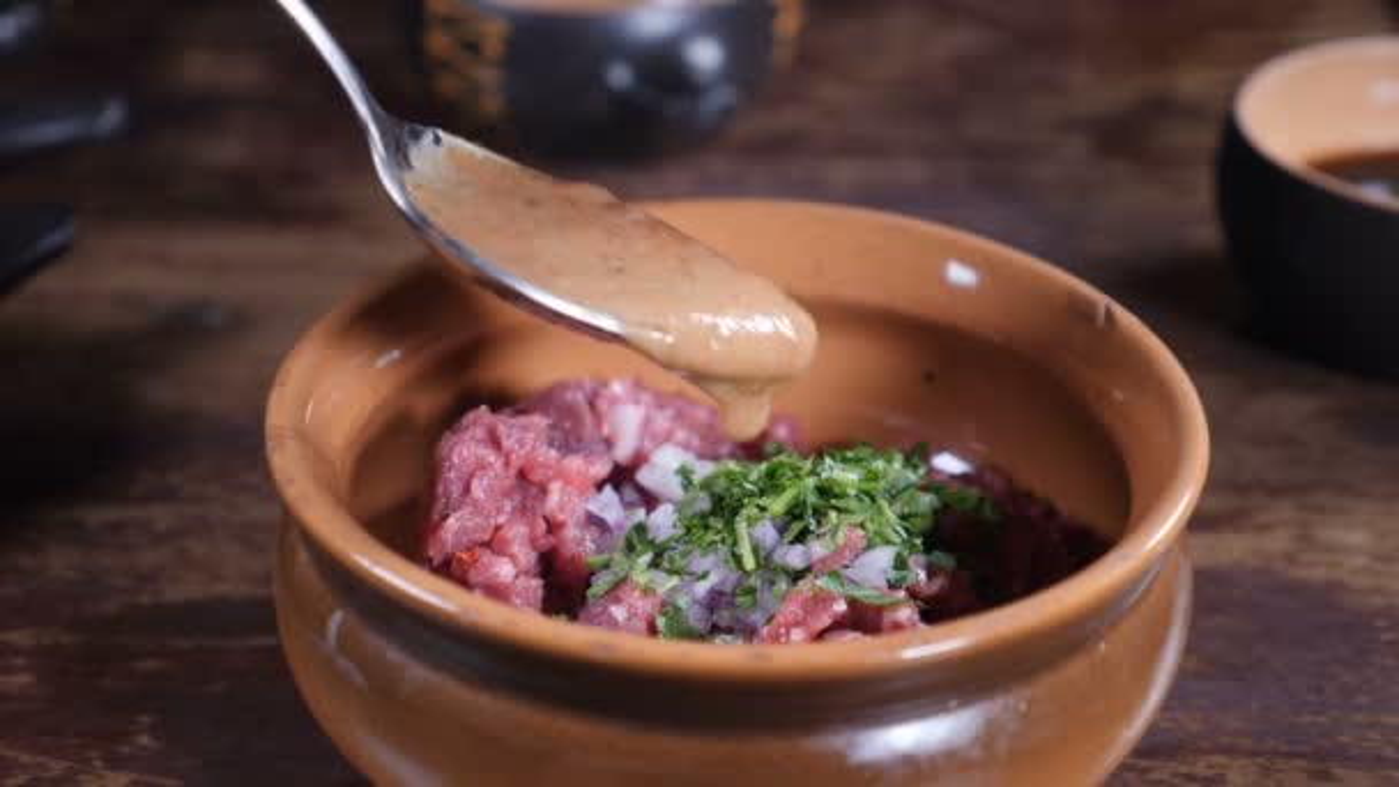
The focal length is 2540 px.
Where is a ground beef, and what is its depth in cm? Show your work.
Location: (617, 436)
Endpoints: (433, 482), (1091, 560)
Size in pixels = √((1091 - 433)² + (560 - 482)²) = 663 px
Actual size ≈ 11.0 cm
Distance = focal length × actual size / size in pixels = 2540 × 11.0 / 663 = 42.1 cm
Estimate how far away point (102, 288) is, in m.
0.582
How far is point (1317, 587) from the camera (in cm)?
47.5
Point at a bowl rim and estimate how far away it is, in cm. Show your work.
Location: (702, 654)
Endpoints: (302, 530), (1193, 509)
Size in pixels = √((1193 - 302)² + (530 - 509)²) = 891 px
Actual size ≈ 12.5 cm
Distance = focal length × actual size / size in pixels = 2540 × 12.5 / 891 = 35.6 cm
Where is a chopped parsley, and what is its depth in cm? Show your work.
Location: (785, 523)
Endpoints: (592, 578), (979, 491)
Size in pixels = √((979 - 592)² + (578 - 491)²) = 397 px
Actual size ≈ 6.5 cm
Distance = focal length × actual size / size in pixels = 2540 × 6.5 / 397 = 41.6 cm
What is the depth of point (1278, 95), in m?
0.580
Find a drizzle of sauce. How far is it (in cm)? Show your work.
Location: (624, 277)
Endpoints: (417, 157), (804, 369)
Size in pixels = √((804 - 417)² + (369 - 157)²) = 441 px
Actual size ≈ 7.4 cm
Distance = focal length × actual size / size in pixels = 2540 × 7.4 / 441 = 42.6 cm
